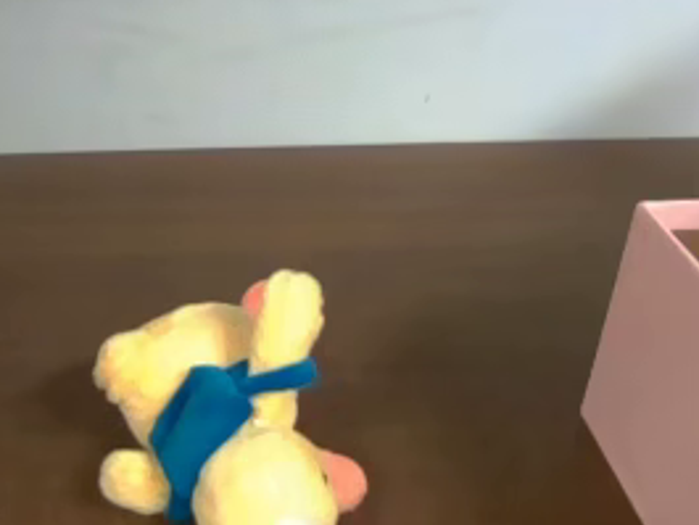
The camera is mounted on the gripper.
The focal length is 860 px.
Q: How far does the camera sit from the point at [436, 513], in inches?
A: 13.2
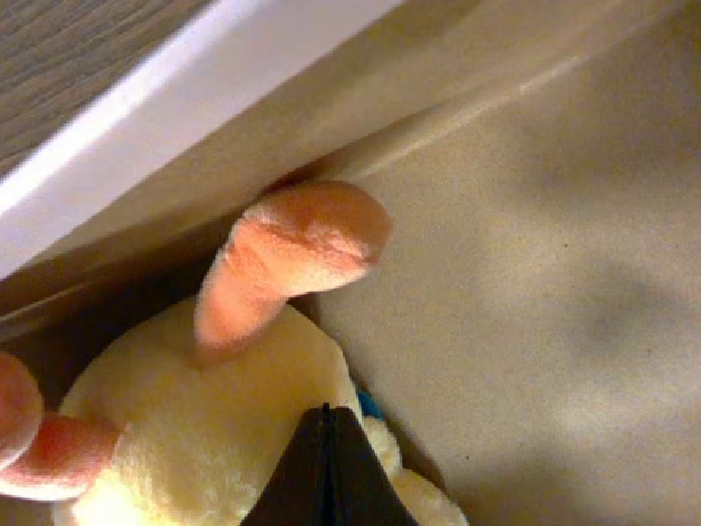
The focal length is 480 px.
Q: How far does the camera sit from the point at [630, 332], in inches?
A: 4.6
